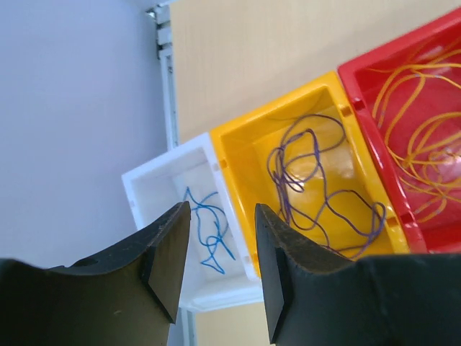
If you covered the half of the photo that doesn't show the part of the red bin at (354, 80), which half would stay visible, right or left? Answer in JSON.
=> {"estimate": "right"}
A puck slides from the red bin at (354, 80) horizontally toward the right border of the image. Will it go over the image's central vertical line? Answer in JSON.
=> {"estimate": "no"}
